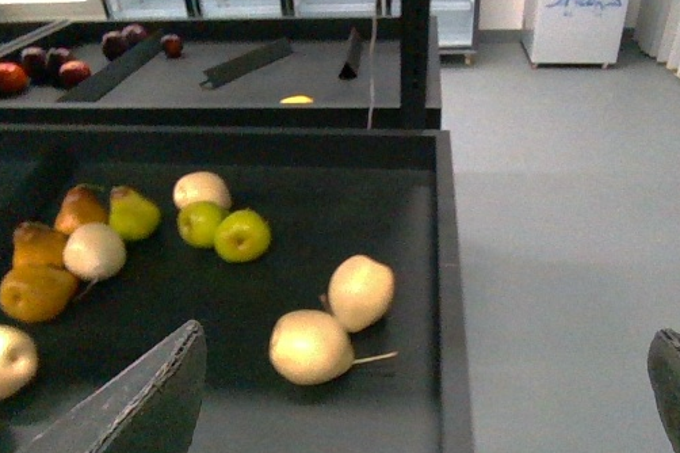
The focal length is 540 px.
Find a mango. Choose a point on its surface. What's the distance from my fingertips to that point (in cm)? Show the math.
Where the fingertips would meet: pixel (424, 344), depth: about 10.0 cm
Mango: pixel (37, 293), depth: about 67.9 cm
Forward = object depth - fingertip depth = 67.9 - 10.0 = 57.9 cm
Right of the fingertips: about -44.6 cm
Down from the fingertips: about 6.6 cm
Straight-line distance = sqrt(forward^2 + right^2 + down^2) = sqrt(57.9^2 + (-44.6)^2 + 6.6^2) = 73.4 cm
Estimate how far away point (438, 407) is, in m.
0.575
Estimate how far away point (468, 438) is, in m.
0.475
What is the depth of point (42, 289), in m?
0.684
